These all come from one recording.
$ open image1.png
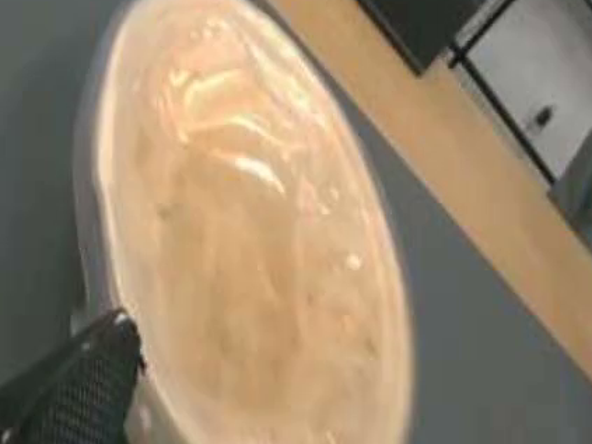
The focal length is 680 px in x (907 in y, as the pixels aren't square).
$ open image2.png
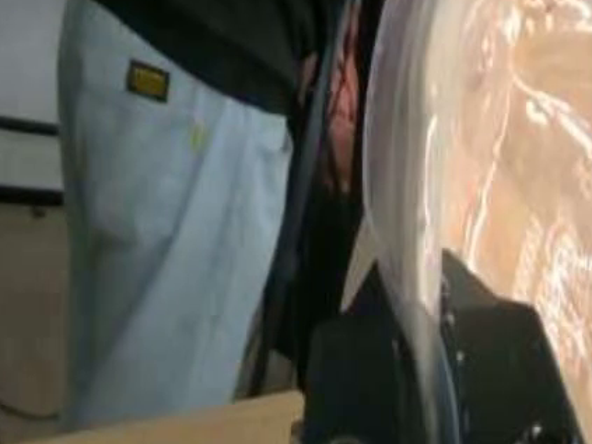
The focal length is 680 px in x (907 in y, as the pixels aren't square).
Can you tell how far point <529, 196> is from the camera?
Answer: 7.5 inches
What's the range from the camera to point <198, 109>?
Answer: 31.7 inches
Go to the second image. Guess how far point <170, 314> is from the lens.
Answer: 34.5 inches
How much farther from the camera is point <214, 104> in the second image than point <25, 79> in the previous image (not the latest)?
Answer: 20.2 inches
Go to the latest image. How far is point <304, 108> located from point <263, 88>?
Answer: 4.2 inches
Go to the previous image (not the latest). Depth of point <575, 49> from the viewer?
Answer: 110.6 inches
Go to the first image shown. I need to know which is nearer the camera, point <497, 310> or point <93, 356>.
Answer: Point <93, 356>
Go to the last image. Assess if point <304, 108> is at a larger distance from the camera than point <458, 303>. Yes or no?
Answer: Yes
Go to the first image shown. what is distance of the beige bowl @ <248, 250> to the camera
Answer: 12.0 inches
